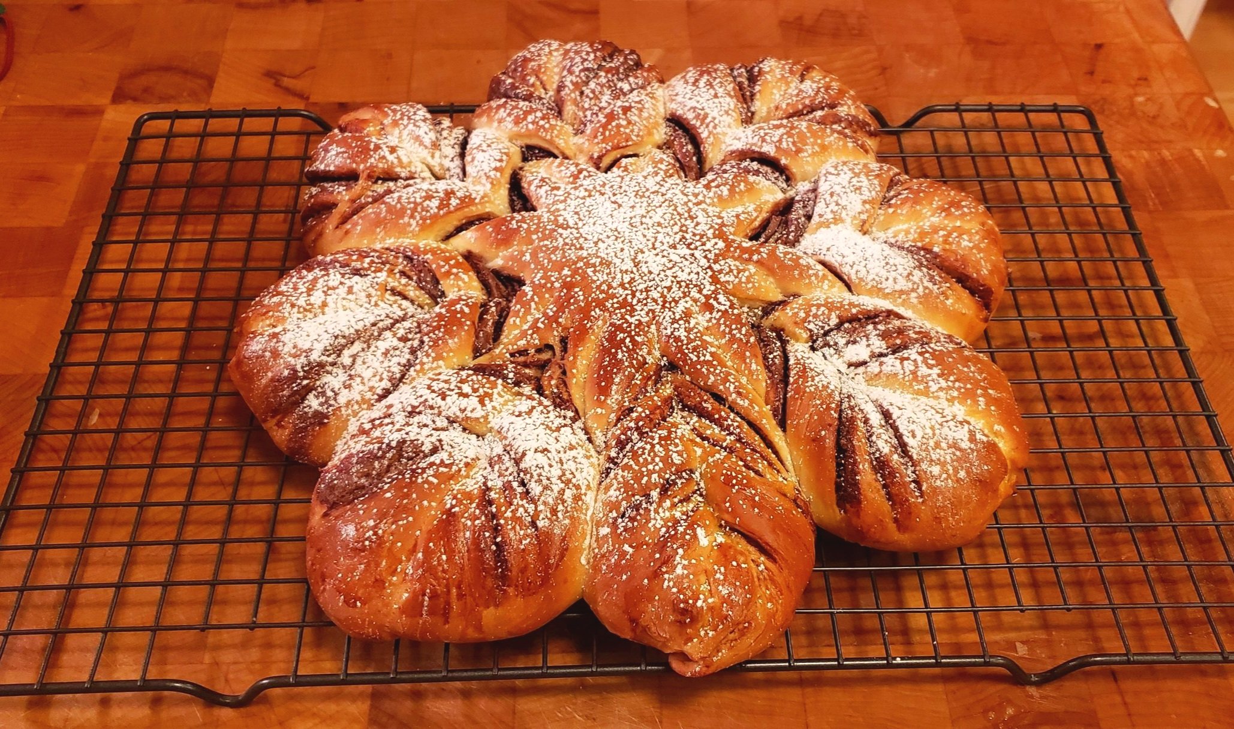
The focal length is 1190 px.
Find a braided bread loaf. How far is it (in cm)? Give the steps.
Pixel: (625, 356)
Opposite edges: (236, 381), (983, 325)
Span in the image = sqrt((983 - 236)^2 + (381 - 325)^2) = 749 px
Physical span ≈ 29.0 cm
Depth = focal length * physical span / span in the image = 1190 * 29.0 / 749 = 46.1 cm
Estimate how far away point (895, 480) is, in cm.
43.7
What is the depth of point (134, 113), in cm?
63.1
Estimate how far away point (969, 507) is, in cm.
44.2
